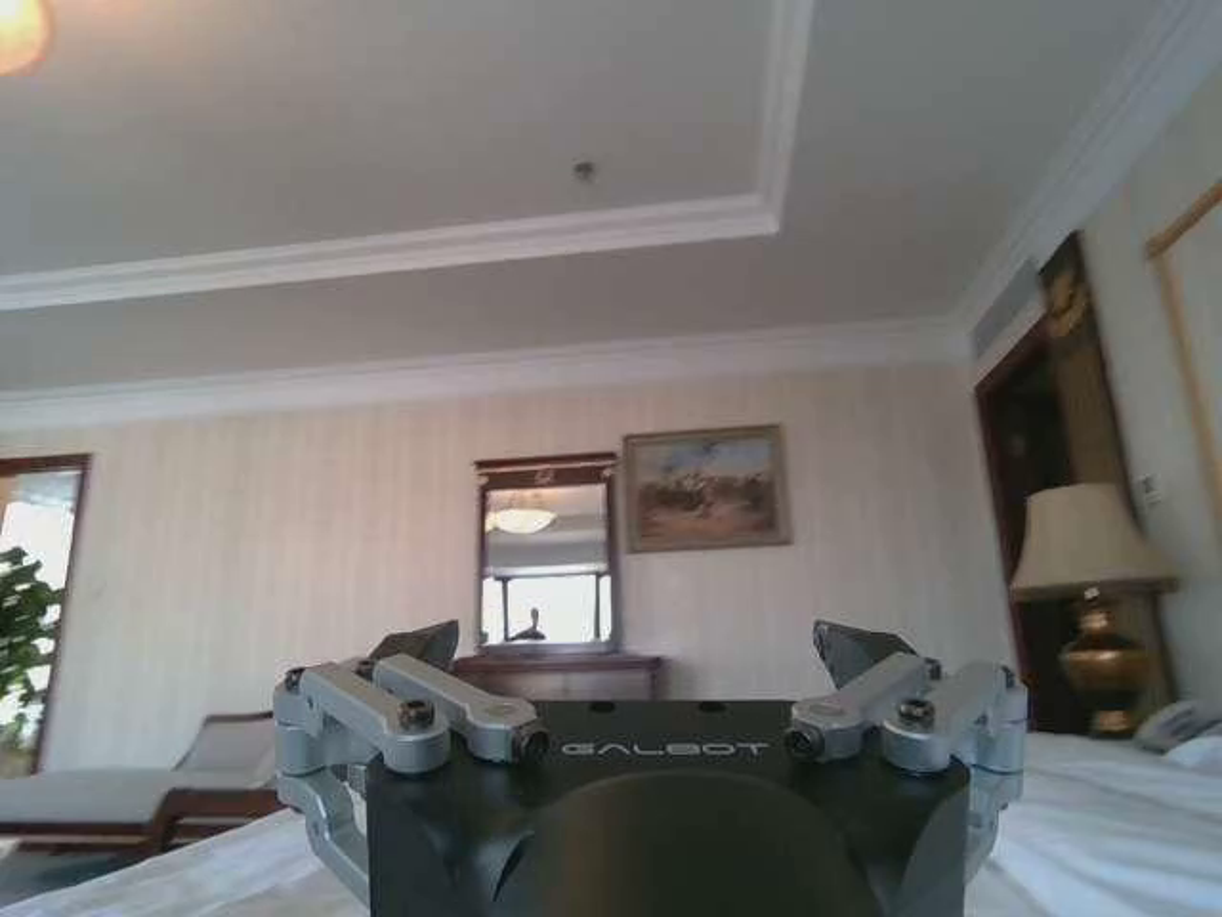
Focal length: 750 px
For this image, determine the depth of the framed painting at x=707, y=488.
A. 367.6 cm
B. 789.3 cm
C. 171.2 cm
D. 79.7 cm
A.
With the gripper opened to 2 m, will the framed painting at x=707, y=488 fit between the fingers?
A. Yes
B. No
A.
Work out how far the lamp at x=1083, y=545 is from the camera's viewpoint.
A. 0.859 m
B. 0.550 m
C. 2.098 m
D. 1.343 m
C.
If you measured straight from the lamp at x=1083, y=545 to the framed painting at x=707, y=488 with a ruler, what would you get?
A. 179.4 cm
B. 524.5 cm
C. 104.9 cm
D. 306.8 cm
A.
